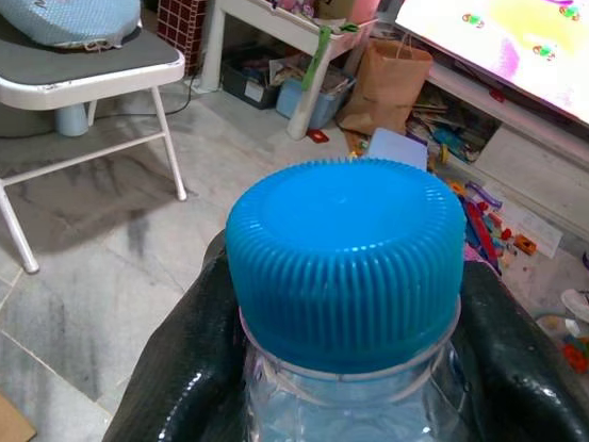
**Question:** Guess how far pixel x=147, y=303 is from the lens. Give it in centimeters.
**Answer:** ~95.8 centimeters

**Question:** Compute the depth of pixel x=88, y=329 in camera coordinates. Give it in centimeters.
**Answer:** ~87.9 centimeters

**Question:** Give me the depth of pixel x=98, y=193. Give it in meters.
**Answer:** ~1.139 meters

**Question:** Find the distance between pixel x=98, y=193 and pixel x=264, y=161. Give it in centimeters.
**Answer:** ~54.6 centimeters

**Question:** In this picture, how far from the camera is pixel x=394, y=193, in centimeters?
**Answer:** ~6.5 centimeters

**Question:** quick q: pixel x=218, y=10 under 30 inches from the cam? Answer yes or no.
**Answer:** No

